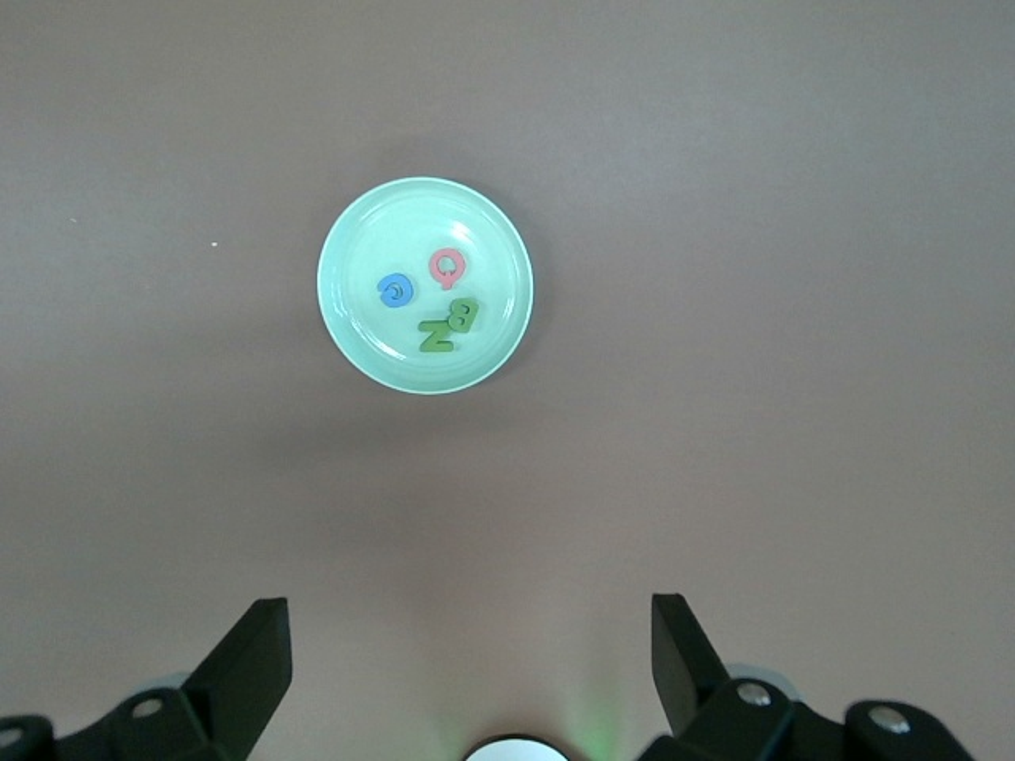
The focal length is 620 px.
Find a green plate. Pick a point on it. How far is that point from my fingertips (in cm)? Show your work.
Where the fingertips would meet: at (470, 606), depth ≈ 16.4 cm
Green plate: at (424, 273), depth ≈ 58.2 cm
Forward = object depth - fingertip depth = 58.2 - 16.4 = 41.8 cm
Right of the fingertips ≈ -7.2 cm
Down from the fingertips ≈ -16.4 cm
Total distance = √(forward² + right² + down²) = √(41.8² + (-7.2)² + (-16.4)²) = 45.5 cm
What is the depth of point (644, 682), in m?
0.70
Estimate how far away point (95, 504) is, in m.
0.66
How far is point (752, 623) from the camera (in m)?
0.68
